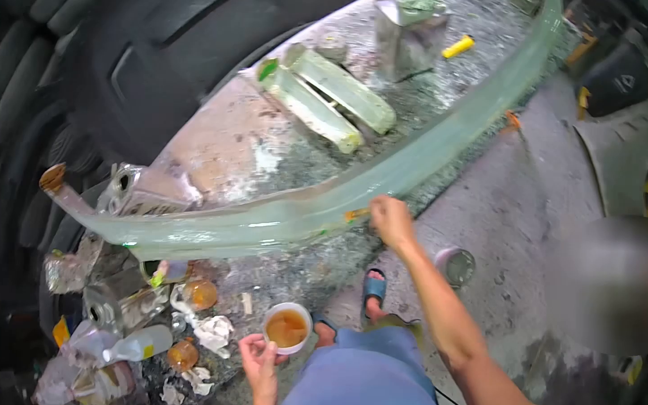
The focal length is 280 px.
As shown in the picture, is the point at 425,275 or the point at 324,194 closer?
the point at 425,275

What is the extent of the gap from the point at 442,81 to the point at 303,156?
17.75 inches

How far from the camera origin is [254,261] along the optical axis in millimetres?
681

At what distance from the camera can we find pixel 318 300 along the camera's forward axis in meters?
0.636

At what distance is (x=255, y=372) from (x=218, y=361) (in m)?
0.359

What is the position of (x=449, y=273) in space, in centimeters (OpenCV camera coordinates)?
(56.6, 31.3, 111.4)

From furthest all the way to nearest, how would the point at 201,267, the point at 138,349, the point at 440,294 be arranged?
the point at 201,267, the point at 138,349, the point at 440,294

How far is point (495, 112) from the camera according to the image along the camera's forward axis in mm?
612

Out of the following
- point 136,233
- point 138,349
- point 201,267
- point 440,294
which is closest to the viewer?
point 440,294

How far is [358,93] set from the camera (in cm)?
61.6

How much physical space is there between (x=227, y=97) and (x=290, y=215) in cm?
48.2

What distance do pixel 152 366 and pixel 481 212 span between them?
168.4 cm

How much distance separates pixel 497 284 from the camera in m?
1.271

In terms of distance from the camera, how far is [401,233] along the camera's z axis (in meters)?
0.459

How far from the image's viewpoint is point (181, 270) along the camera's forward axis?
25.11 inches

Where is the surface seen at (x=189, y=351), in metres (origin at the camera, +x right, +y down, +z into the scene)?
(-0.393, 0.411, 0.629)

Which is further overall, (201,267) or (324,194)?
(201,267)

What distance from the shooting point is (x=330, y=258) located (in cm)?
64.5

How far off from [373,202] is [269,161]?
1.094 ft

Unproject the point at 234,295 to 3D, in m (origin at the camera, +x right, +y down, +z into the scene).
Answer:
(-0.240, 0.241, 0.670)

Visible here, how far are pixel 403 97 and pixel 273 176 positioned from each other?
0.408 m

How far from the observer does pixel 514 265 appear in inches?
49.91
